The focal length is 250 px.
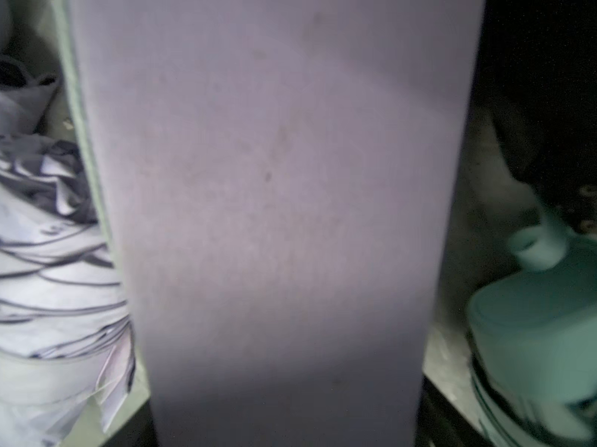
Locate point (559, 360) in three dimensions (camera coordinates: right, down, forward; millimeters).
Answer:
(75, 37, 76)

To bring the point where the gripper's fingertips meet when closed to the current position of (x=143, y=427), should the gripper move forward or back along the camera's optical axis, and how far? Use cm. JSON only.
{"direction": "back", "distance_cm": 2.9}

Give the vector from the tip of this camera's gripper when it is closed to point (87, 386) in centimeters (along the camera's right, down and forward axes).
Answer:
(-8.8, 1.7, 0.9)

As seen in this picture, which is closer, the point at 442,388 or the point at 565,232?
the point at 565,232

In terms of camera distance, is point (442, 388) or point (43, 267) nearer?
point (43, 267)

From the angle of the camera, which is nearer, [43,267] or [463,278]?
[43,267]

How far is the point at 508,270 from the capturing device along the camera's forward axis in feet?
0.33

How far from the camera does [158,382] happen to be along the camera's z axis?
0.185 feet

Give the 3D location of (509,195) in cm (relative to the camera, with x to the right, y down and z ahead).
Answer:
(7.6, -0.9, 9.4)

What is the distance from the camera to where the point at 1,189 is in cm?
6.7

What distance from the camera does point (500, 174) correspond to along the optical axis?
3.63 inches

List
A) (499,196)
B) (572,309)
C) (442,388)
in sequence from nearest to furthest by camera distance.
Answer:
(572,309), (499,196), (442,388)

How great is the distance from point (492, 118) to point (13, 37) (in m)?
0.19

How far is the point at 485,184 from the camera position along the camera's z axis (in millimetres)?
94

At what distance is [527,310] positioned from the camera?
3.15 inches

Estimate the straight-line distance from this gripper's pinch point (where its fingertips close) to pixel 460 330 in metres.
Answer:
0.07

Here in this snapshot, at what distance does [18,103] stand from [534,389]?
198mm

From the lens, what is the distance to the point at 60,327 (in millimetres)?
81

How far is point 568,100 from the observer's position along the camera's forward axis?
0.204 feet

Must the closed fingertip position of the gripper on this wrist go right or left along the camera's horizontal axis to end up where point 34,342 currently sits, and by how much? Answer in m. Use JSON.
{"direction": "left", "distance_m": 0.085}

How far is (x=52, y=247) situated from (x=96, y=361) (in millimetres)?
53

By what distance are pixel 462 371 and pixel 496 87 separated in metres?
0.11

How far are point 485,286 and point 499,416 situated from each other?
1.63 inches

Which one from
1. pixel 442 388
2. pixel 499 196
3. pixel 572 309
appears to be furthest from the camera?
pixel 442 388

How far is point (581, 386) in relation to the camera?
0.249ft

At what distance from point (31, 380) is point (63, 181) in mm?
70

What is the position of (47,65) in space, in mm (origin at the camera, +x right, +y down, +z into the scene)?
(-106, -62, 100)
